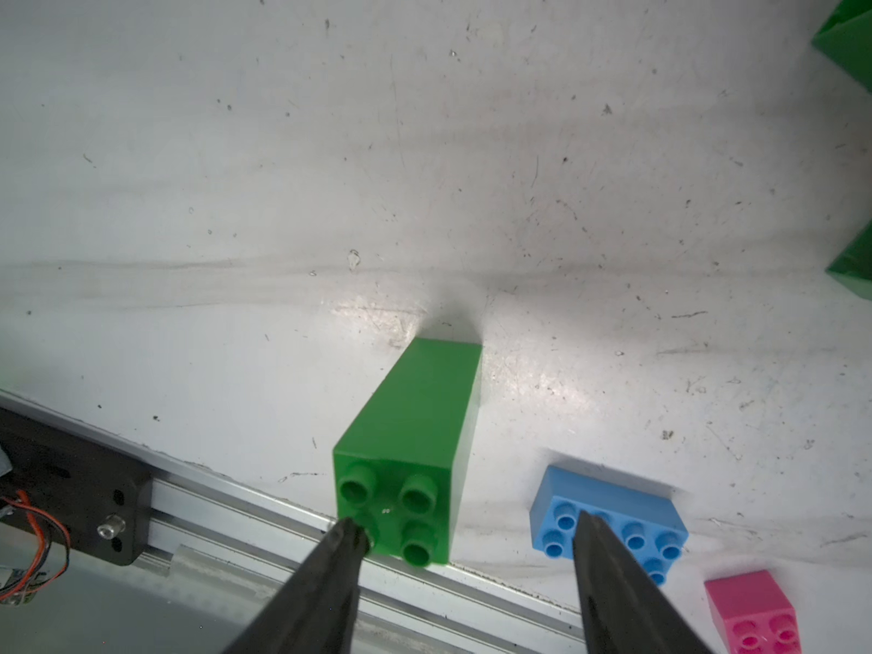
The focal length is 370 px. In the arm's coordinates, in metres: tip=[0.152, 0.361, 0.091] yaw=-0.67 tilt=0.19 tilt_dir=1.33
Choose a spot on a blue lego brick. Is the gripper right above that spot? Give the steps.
Blue lego brick: pixel (643, 519)
Spot straight below the gripper: (486, 391)
Offset right in the image ≈ 0.071 m
Offset up in the image ≈ -0.048 m
Image right, in the arm's axes = (cos(yaw), sin(yaw)) = (cos(-0.67), sin(-0.67)) = (0.784, -0.621)
Image up, in the arm's axes = (-sin(yaw), cos(yaw)) = (0.621, 0.784)
Move = offset right × image right + offset up × image up = 0.071 × (0.784, -0.621) + (-0.048) × (0.621, 0.784) = (0.026, -0.082) m
New position = tip + move = (0.152, 0.361) + (0.026, -0.082) = (0.178, 0.279) m
Length of the move = √(0.026² + (-0.082)²) = 0.086 m
Lined up (within 0.02 m)? 0.086 ≥ 0.02, so no
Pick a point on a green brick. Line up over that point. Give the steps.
Green brick: pixel (403, 448)
Spot straight below the gripper: (486, 391)
Offset right in the image ≈ -0.019 m
Offset up in the image ≈ 0.021 m (measured parallel to the ground, though from here the point appears below the landing spot)
Image right, in the arm's axes = (cos(yaw), sin(yaw)) = (cos(-0.67), sin(-0.67)) = (0.784, -0.621)
Image up, in the arm's axes = (-sin(yaw), cos(yaw)) = (0.621, 0.784)
Move = offset right × image right + offset up × image up = -0.019 × (0.784, -0.621) + 0.021 × (0.621, 0.784) = (-0.002, 0.028) m
New position = tip + move = (0.152, 0.361) + (-0.002, 0.028) = (0.150, 0.389) m
Length of the move = √((-0.002)² + 0.028²) = 0.028 m
Lined up before moving (within 0.02 m)? 0.028 ≥ 0.02, so no
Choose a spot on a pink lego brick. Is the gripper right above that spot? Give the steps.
Pink lego brick: pixel (755, 618)
Spot straight below the gripper: (486, 391)
Offset right in the image ≈ 0.131 m
Offset up in the image ≈ -0.099 m
Image right, in the arm's axes = (cos(yaw), sin(yaw)) = (cos(-0.67), sin(-0.67)) = (0.784, -0.621)
Image up, in the arm's axes = (-sin(yaw), cos(yaw)) = (0.621, 0.784)
Move = offset right × image right + offset up × image up = 0.131 × (0.784, -0.621) + (-0.099) × (0.621, 0.784) = (0.041, -0.159) m
New position = tip + move = (0.152, 0.361) + (0.041, -0.159) = (0.193, 0.202) m
Length of the move = √(0.041² + (-0.159)²) = 0.164 m
Lined up (within 0.02 m)? 0.164 ≥ 0.02, so no
